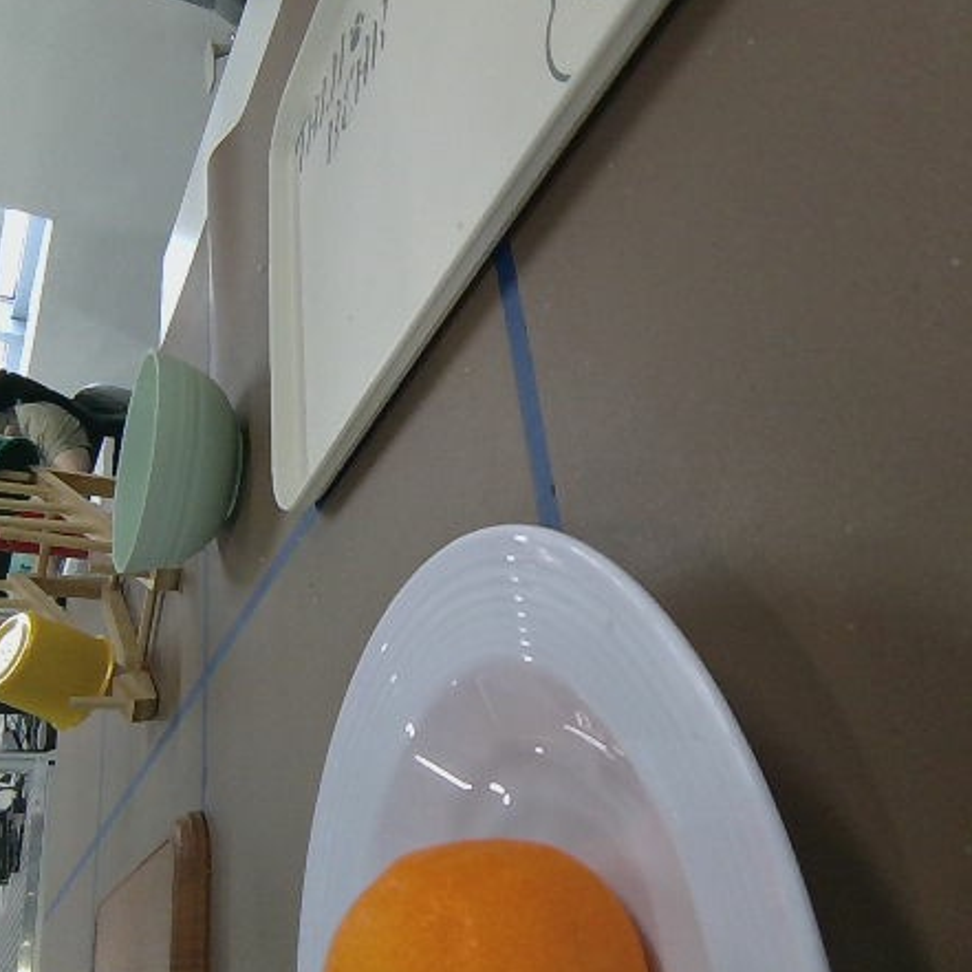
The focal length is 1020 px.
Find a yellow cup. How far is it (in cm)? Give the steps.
Position in the image: (40, 662)
Edges: (26, 711), (66, 625)
Apparent size = sqrt((66 - 26)**2 + (711 - 625)**2) = 95 px
Physical size ~ 6.7 cm
Depth = focal length * physical size / apparent size = 1020 * 6.7 / 95 = 71.9 cm
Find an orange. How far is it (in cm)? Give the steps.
Position in the image: (481, 933)
Edges: (336, 935), (638, 935)
Apparent size = 638 - 336 = 302 px
Physical size ~ 6.2 cm
Depth = focal length * physical size / apparent size = 1020 * 6.2 / 302 = 20.9 cm
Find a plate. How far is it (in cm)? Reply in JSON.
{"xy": [530, 702], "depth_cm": 23.4}
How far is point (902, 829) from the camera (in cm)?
16.6
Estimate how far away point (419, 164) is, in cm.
39.9
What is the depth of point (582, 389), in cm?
27.4
